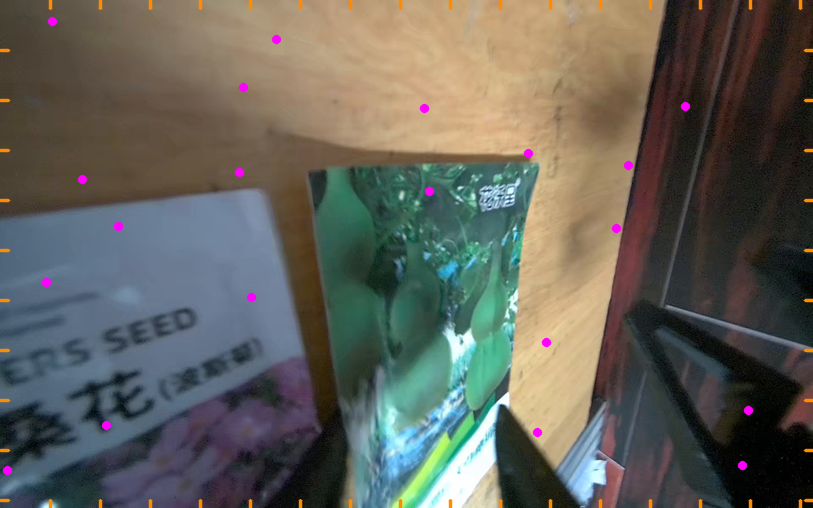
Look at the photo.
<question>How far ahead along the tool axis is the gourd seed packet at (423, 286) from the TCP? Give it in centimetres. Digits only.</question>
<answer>2.4</answer>
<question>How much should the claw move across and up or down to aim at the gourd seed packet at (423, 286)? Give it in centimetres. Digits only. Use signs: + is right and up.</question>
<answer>(+0.2, +3.4)</answer>
